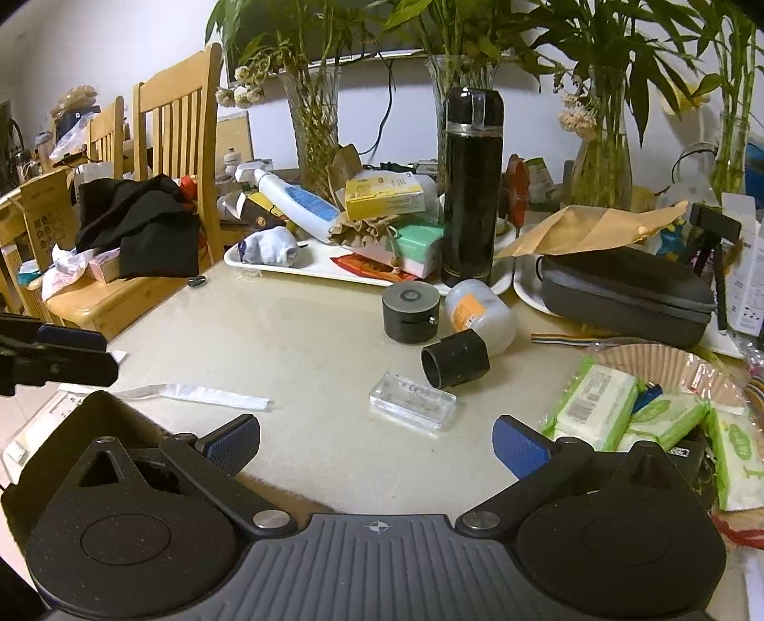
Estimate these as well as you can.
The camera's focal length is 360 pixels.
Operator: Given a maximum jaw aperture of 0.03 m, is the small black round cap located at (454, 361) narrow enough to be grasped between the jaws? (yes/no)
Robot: No
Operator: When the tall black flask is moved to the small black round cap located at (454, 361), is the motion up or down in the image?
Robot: Down
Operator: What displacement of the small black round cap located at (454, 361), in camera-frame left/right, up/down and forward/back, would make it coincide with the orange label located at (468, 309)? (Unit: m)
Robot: 0.02 m right, 0.04 m up, 0.04 m forward
